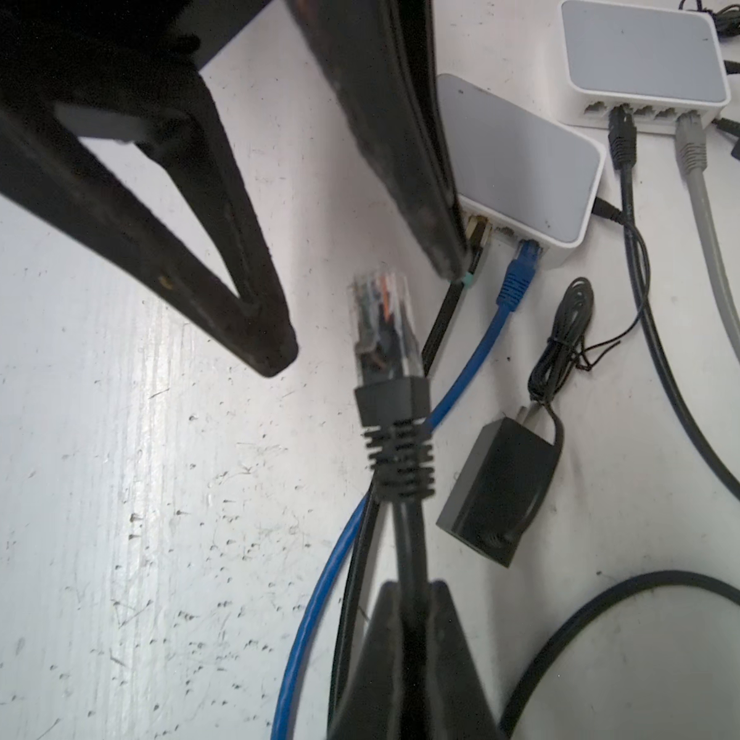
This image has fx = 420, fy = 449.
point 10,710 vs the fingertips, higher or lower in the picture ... lower
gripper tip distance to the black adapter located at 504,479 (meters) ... 0.078
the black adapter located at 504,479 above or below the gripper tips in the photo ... above
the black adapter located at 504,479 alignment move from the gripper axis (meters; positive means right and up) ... (0.037, -0.023)
